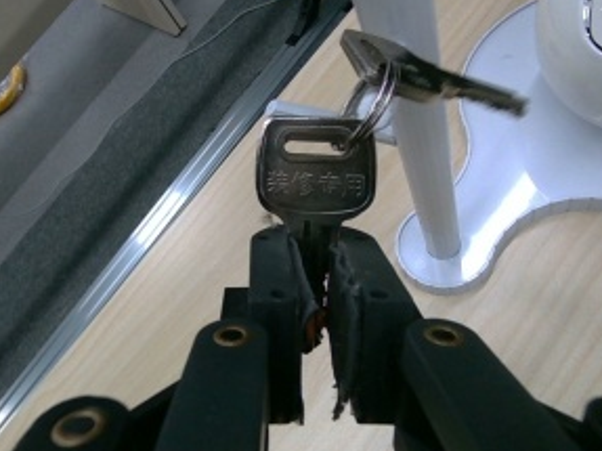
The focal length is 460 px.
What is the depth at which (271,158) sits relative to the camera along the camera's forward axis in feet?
0.378

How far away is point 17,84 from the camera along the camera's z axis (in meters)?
1.721

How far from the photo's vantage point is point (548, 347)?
26.4cm

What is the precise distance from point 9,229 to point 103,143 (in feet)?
1.385

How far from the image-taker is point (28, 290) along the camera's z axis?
1.301m

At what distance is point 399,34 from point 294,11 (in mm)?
1459

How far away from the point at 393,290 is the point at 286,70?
1344mm

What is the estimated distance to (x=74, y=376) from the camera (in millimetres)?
352

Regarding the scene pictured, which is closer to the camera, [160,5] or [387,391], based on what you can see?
[387,391]

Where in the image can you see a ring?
(380, 108)

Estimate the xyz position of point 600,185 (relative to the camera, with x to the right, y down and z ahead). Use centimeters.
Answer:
(17.5, -2.3, 27.7)

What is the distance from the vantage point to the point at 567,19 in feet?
0.767

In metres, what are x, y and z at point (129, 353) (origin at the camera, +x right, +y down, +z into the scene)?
(-0.134, 0.100, 0.346)

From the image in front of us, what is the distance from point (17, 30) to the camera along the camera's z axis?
1.092 meters

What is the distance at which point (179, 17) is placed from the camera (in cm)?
153.2

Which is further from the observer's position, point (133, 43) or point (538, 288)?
point (133, 43)

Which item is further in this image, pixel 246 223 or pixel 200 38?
pixel 200 38
